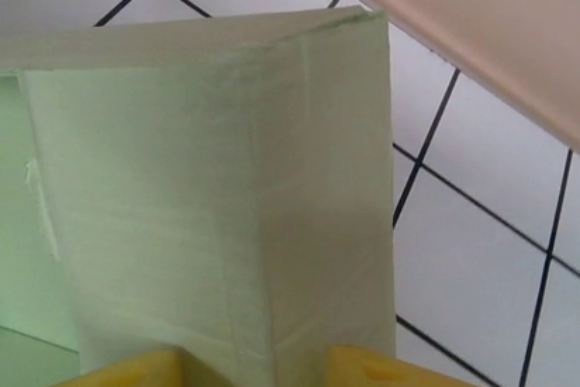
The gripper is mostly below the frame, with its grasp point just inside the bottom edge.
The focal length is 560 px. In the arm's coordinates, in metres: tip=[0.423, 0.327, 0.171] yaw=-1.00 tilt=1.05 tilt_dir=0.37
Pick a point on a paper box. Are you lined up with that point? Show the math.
Paper box: at (171, 183)
Going straight down, the gripper lands at: (249, 377)
Offset right in the picture: about -0.020 m
Offset up in the picture: about 0.023 m
Picture right, in the arm's axes = (cos(yaw), sin(yaw)) = (cos(-1.00), sin(-1.00)) = (0.540, -0.841)
Picture up, in the arm's axes = (-sin(yaw), cos(yaw)) = (0.841, 0.540)
Move = offset right * picture right + offset up * picture up = -0.020 * (0.540, -0.841) + 0.023 * (0.841, 0.540) = (0.009, 0.029) m
New position = tip + move = (0.423, 0.327) + (0.009, 0.029) = (0.432, 0.356) m
Length of the move = sqrt(0.009^2 + 0.029^2) = 0.030 m
Lined up (within 0.02 m)? 0.030 >= 0.02, so no
